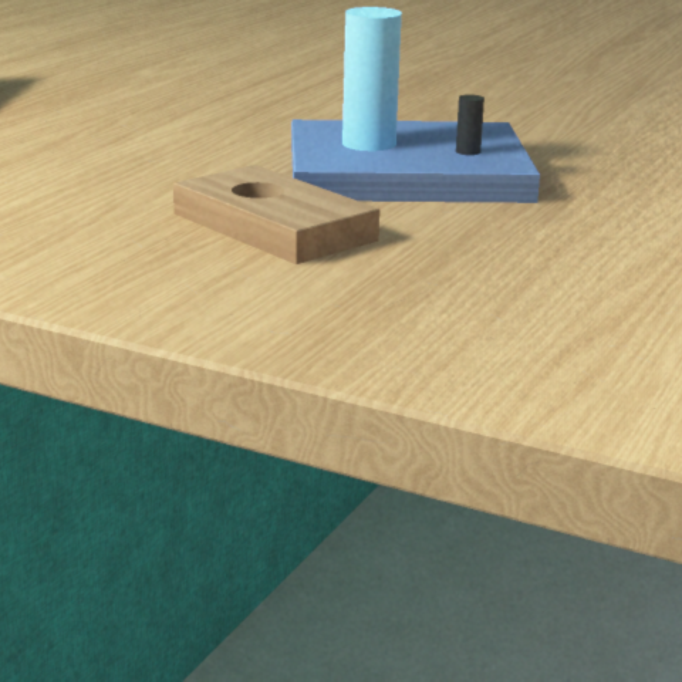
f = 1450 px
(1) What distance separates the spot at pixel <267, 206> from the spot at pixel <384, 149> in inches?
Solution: 4.1 inches.
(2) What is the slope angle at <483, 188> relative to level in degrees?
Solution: 90 deg.
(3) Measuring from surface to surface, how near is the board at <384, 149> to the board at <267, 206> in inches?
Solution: 0.3 inches.
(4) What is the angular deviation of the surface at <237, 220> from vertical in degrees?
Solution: 0 deg.
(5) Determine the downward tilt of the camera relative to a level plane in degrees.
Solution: 23 deg.
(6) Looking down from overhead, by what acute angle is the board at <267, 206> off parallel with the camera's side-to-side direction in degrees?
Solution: 47 deg.
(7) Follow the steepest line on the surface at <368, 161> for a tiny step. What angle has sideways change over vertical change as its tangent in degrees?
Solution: 90 deg.
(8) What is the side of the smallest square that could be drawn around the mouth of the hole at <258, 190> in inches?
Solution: 0.9 inches.
